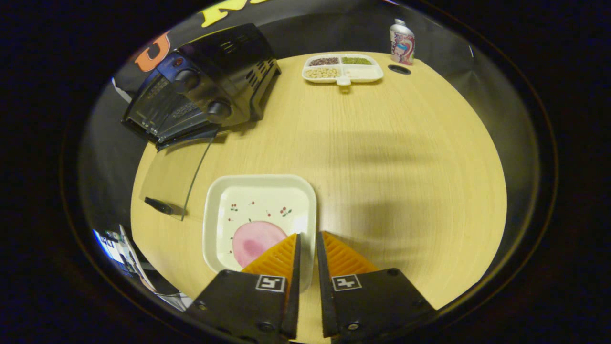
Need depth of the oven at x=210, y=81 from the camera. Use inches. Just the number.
5
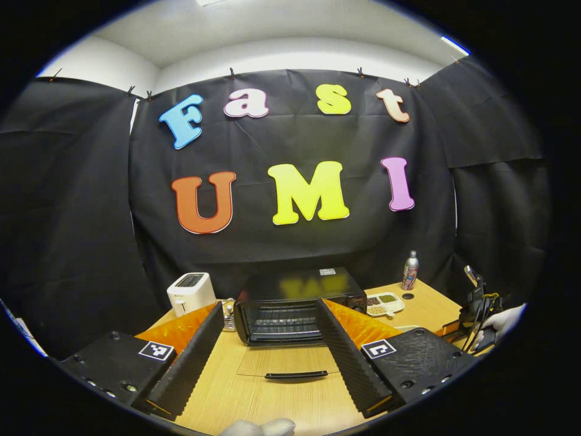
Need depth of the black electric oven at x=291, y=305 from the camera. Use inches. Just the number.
15
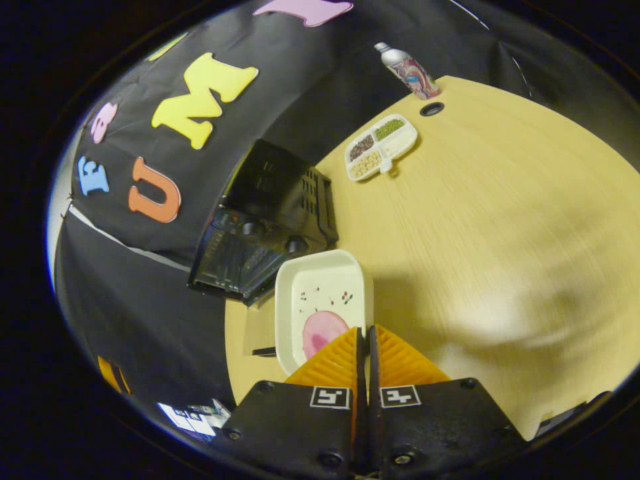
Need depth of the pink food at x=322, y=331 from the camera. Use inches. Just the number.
8
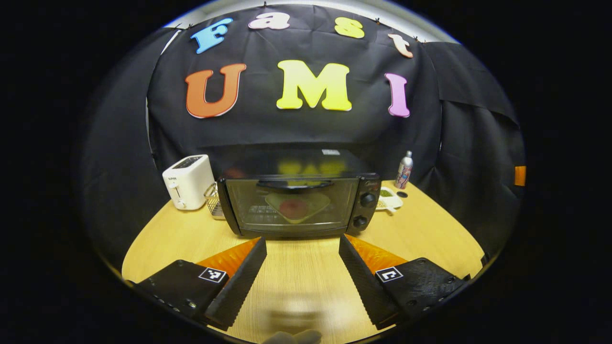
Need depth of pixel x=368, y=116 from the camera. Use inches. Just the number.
24
